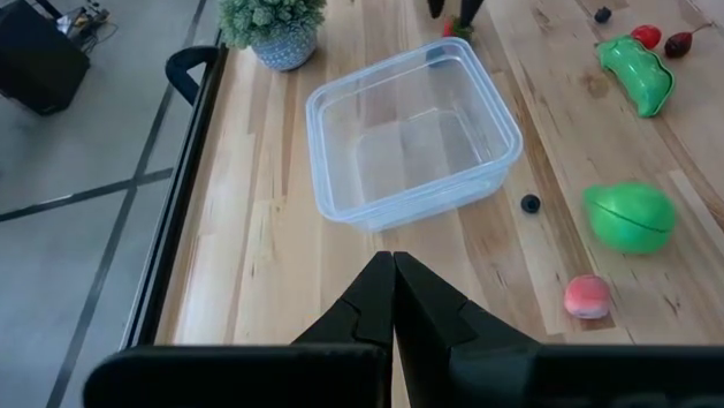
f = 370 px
Q1. I want to know how far pixel (127,210) is from the camera. I need it in inches. Answer in JSON.
A1. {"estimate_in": 81.0}

Q2. I want to know how far pixel (234,15) is from the camera. I need it in inches. Answer in JSON.
A2. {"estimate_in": 18.0}

Q3. I want to know how far pixel (116,145) is from the camera. I need it in inches. Answer in JSON.
A3. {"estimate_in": 97.3}

Q4. I want to know how far pixel (426,166) is from the camera. I need it in inches. Answer in JSON.
A4. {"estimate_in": 14.4}

Q5. I want to know how far pixel (310,350) is from the camera. I need it in inches. Answer in JSON.
A5. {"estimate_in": 1.4}

Q6. I want to know how far pixel (509,344) is from the camera. I need it in inches. Answer in JSON.
A6. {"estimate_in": 2.3}

Q7. What's the depth of pixel (205,231) in this frame in inches? Answer in JSON.
A7. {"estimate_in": 16.7}

